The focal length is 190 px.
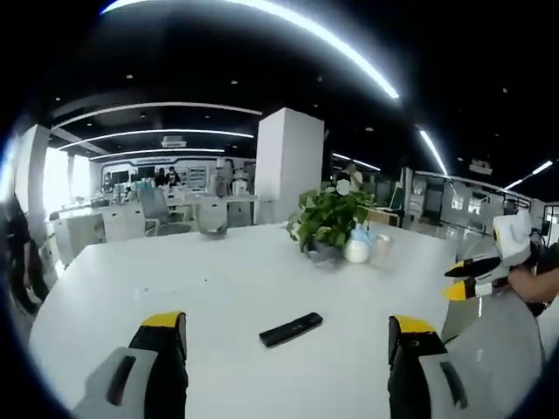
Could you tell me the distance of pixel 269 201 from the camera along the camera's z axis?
332.5cm

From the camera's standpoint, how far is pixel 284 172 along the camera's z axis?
10.173 feet

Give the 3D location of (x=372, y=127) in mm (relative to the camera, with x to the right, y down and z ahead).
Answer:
(1748, -2019, 3185)

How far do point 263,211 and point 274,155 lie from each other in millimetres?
1073

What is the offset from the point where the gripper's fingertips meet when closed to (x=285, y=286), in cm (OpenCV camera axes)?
(-0.8, 14.1, 41.4)

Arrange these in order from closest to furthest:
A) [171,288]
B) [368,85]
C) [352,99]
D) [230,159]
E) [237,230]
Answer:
[171,288] → [237,230] → [368,85] → [352,99] → [230,159]

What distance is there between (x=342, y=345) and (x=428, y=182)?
6478 mm

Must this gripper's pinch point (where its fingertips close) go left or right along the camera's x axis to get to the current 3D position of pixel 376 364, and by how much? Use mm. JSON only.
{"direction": "right", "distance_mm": 169}

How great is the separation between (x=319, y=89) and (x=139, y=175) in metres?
5.079

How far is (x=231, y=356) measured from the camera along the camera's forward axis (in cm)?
26.7

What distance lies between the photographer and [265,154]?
3.384 m

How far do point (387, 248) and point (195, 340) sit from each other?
670 mm

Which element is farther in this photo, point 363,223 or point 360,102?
point 360,102

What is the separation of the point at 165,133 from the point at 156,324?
6.348m

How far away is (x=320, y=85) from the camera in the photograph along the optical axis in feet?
7.511

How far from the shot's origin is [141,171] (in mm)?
3906

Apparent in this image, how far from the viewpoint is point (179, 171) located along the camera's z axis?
16.456 feet

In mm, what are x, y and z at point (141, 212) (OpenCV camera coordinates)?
(-1949, -147, 1858)

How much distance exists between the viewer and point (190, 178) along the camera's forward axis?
17.387 feet

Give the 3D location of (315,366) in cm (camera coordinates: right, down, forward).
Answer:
(4.9, 25.9, 25.9)

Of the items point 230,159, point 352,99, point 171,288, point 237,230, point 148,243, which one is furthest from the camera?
point 230,159

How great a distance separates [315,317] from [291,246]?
515 millimetres

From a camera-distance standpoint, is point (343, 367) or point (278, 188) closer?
point (343, 367)

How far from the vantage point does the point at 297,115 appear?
9.435 feet

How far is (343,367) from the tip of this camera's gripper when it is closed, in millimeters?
268

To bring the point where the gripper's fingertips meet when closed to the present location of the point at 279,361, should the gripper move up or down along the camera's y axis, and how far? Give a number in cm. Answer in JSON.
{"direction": "down", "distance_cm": 20.2}
